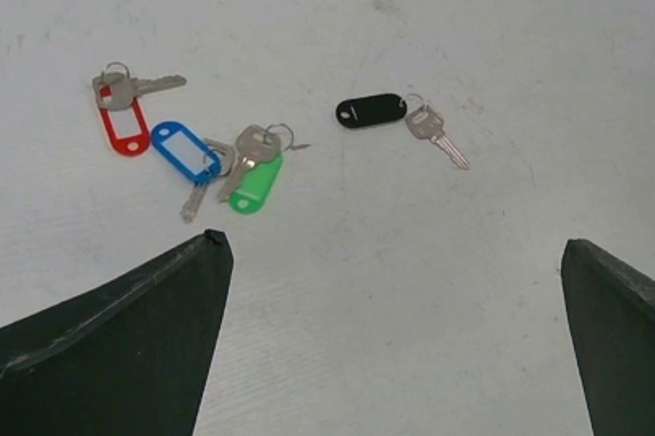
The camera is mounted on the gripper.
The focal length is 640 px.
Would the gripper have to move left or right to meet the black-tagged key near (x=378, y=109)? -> left
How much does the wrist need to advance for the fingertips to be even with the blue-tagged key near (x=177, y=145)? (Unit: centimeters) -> 17.0 centimeters
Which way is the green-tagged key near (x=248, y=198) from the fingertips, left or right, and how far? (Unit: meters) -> 0.095 meters to the left
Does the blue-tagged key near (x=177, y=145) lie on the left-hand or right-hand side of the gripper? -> left
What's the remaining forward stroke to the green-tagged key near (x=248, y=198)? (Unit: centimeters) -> 14.7 centimeters
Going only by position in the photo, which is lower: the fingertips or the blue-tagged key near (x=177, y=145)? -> the fingertips
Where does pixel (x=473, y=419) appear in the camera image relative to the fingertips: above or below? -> below
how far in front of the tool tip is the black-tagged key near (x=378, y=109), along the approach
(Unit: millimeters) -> 220 millimeters
